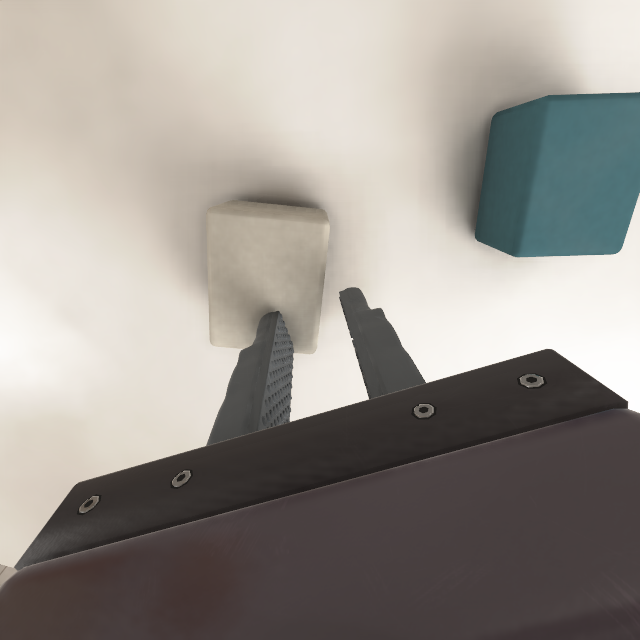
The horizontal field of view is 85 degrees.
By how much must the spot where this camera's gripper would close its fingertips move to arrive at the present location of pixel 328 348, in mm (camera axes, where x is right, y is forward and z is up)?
(8, 61, -20)

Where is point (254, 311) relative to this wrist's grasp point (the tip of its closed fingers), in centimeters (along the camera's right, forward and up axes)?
(-3.2, -0.3, 0.5)

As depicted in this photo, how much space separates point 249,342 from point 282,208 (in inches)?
2.95

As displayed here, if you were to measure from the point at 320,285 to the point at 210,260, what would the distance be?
0.184ft

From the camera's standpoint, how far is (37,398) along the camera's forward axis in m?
0.261

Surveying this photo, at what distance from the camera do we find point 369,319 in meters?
0.136

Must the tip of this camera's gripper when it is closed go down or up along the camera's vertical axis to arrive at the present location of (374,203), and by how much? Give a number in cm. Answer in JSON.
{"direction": "up", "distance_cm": 7.0}

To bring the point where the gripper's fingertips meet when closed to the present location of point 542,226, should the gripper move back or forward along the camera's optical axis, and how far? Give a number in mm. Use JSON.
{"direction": "back", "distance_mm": 20}

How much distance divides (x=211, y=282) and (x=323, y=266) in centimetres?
5.8

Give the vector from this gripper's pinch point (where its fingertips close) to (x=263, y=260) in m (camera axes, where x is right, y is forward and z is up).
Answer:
(-0.026, -0.014, 0.030)

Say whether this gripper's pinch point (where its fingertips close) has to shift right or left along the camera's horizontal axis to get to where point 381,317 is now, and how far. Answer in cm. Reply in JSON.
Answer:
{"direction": "right", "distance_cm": 2.6}

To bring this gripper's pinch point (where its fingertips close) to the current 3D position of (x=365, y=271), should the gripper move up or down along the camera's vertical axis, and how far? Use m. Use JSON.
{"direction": "up", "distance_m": 0.032}

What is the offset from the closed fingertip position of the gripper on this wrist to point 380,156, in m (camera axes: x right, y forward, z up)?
(0.037, 0.013, 0.094)

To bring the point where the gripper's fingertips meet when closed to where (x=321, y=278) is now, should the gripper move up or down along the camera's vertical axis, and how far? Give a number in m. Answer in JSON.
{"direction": "up", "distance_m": 0.021}

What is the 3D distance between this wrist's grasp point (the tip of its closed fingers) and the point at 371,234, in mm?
70

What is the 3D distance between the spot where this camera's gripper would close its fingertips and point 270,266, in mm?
37

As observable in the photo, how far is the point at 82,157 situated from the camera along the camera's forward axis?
0.647ft

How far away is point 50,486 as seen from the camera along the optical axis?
0.974 ft

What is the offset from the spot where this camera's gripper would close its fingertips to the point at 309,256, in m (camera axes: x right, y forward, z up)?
(-0.003, -0.014, 0.032)

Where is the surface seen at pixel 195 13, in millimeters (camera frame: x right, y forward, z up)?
(-62, 172, 152)
